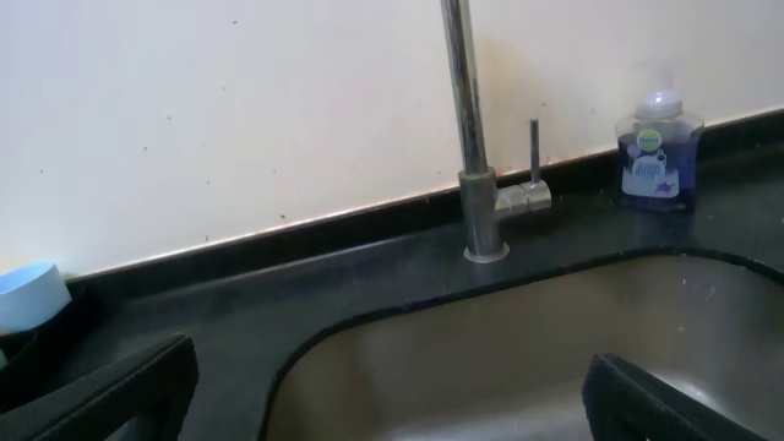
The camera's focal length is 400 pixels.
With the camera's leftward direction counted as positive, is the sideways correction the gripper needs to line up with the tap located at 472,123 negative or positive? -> negative
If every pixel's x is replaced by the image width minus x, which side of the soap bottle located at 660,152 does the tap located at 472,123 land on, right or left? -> right
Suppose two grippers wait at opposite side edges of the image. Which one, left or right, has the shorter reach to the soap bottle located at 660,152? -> right
